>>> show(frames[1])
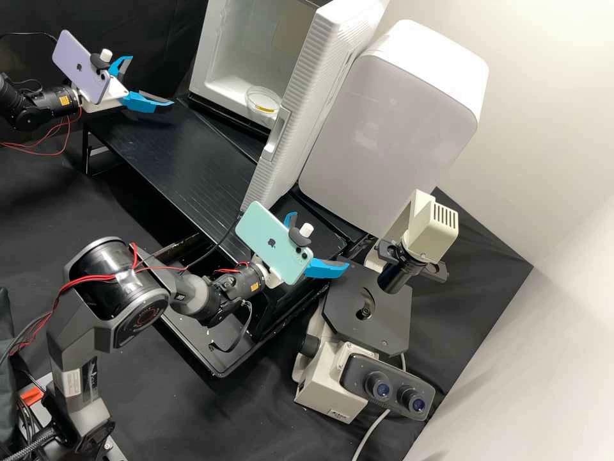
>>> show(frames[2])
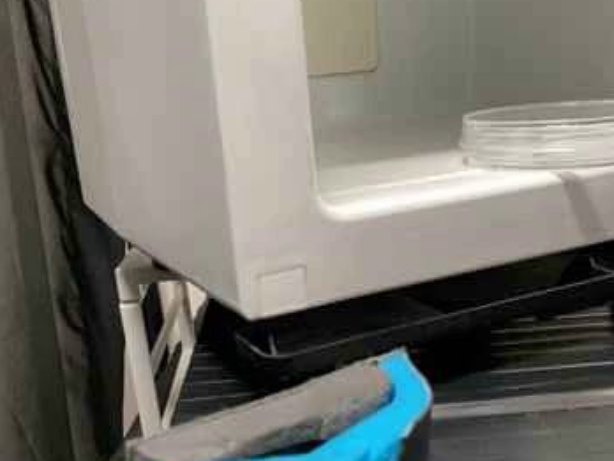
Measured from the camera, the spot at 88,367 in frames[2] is 118.0 cm away.
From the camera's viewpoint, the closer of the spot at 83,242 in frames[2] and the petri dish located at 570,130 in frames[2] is the petri dish located at 570,130 in frames[2].
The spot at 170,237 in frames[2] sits 35.0 cm from the camera.
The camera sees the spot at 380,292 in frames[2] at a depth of 33.3 cm.
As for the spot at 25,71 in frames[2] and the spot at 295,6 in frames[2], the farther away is the spot at 25,71 in frames[2].
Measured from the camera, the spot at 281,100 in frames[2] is 27.0 cm away.
